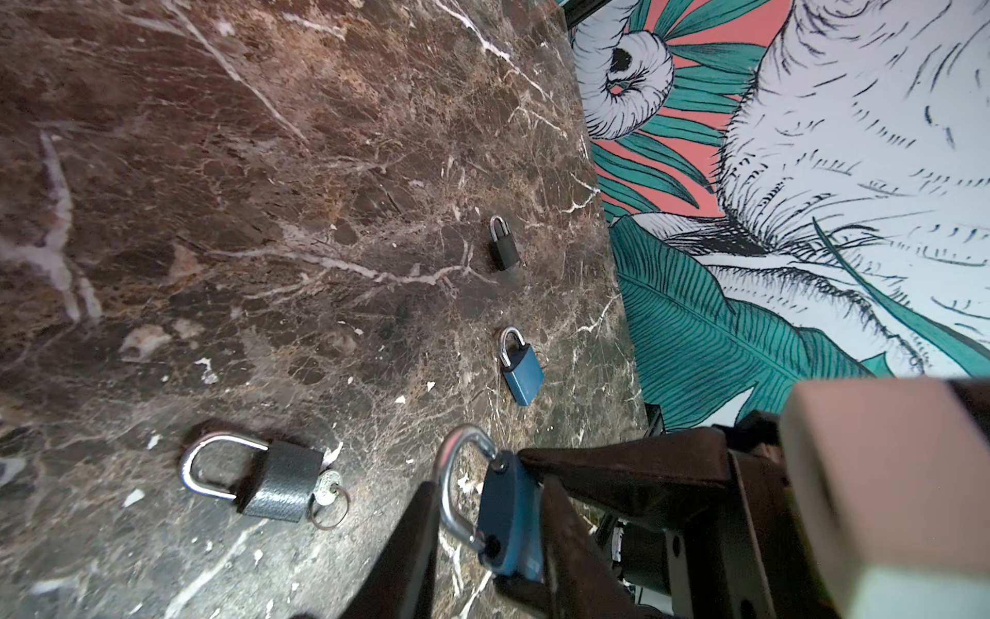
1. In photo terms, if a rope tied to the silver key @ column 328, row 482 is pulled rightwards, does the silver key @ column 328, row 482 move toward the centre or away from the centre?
Toward the centre.
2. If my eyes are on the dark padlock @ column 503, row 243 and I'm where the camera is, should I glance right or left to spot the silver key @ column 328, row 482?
Left.
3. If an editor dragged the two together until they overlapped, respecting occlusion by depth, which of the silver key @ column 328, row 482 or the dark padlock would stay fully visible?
The silver key.
